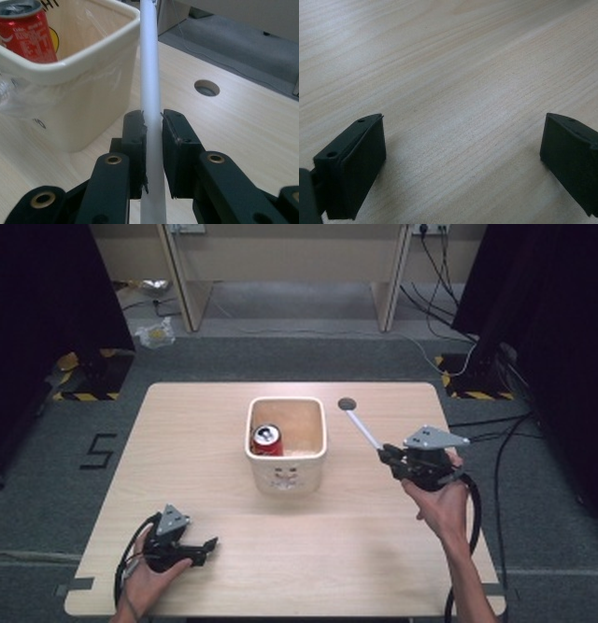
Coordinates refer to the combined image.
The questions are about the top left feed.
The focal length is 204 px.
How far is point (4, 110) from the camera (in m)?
0.21
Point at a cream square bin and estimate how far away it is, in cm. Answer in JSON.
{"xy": [62, 65], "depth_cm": 16.9}
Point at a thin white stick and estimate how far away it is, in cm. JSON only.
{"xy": [149, 74], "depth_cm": 11.2}
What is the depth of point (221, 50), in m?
1.66
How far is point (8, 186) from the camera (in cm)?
24.4
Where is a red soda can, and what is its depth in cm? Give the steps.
Pixel: (23, 32)
Endpoints: (2, 39), (48, 26)
Span in pixels = sqrt((48 - 2)^2 + (39 - 26)^2) = 48 px
Actual span ≈ 5.2 cm
Depth = focal length * actual span / span in pixels = 204 * 5.2 / 48 = 22.1 cm
